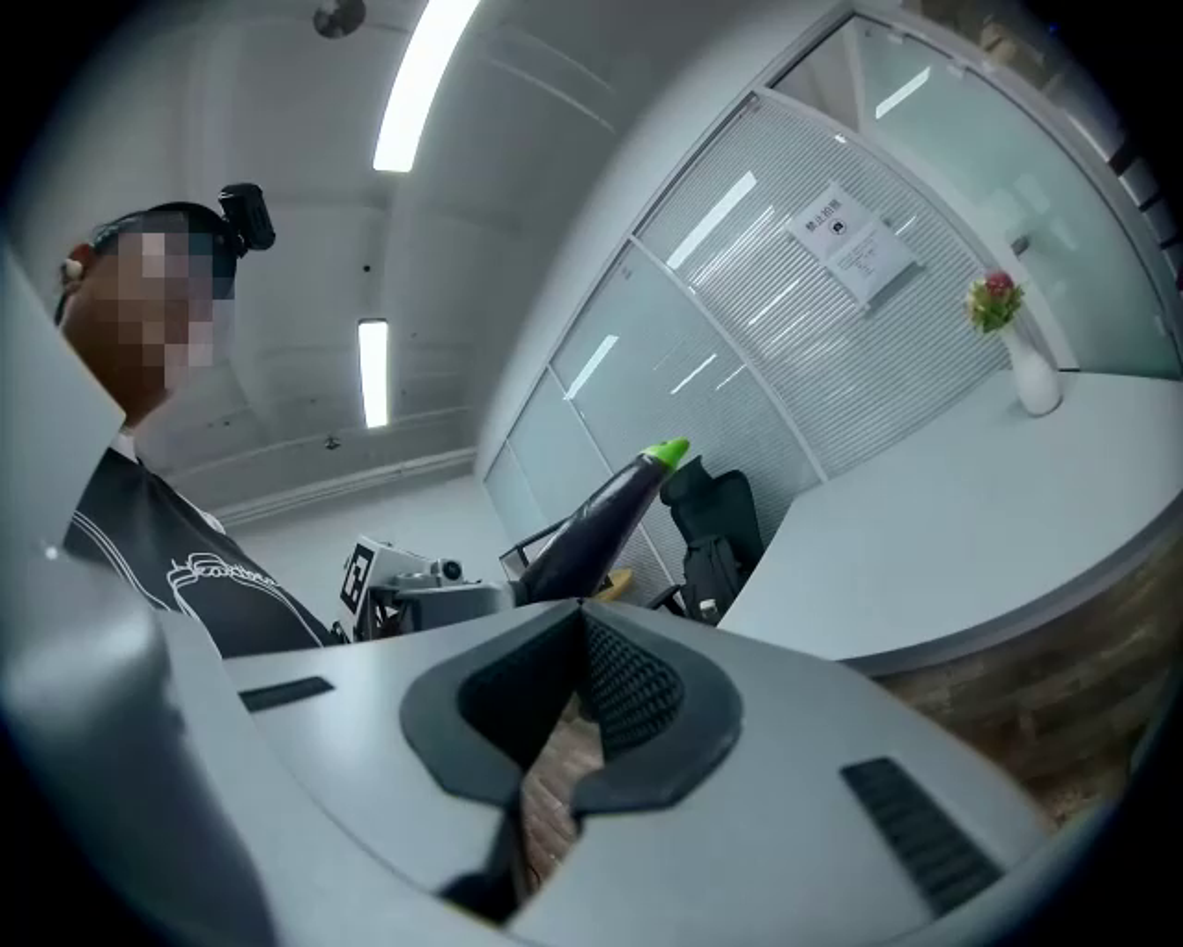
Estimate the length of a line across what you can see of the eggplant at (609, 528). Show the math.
Actual span ≈ 3.4 cm
Edge pixels: (582, 504), (626, 543)
Span in pixels = √((626 − 582)² + (543 − 504)²) = 59 px
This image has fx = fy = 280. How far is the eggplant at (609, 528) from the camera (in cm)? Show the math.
Depth = focal length × actual span ÷ span in pixels = 280 × 3.4 ÷ 59 = 16.1 cm
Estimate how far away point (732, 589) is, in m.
1.09
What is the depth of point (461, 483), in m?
3.71
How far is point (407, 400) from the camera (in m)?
3.19
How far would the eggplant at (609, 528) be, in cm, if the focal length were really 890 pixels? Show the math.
Depth = focal length × actual span ÷ span in pixels = 890 × 3.4 ÷ 59 = 51.3 cm
